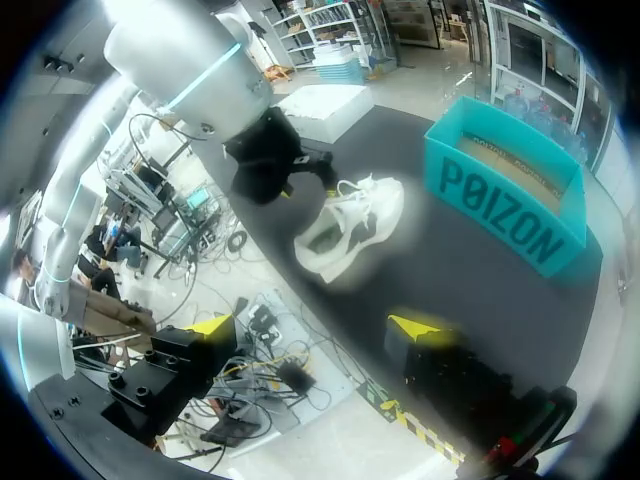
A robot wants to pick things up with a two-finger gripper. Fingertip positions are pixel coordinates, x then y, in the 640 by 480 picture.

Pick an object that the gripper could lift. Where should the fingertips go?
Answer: [[301, 174], [337, 174]]

